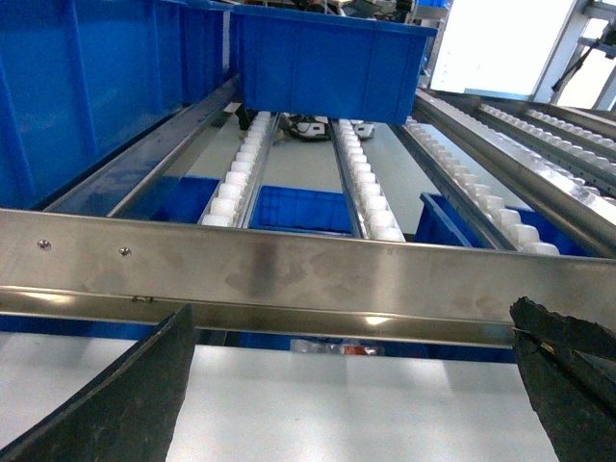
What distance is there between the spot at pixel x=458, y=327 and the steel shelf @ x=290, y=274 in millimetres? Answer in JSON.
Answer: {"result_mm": 145}
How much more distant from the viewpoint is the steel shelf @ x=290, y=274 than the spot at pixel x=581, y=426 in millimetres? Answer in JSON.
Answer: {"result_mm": 206}
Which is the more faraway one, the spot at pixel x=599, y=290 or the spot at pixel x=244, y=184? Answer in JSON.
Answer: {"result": "spot at pixel x=244, y=184"}
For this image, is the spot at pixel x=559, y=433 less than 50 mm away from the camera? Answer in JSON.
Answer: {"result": false}
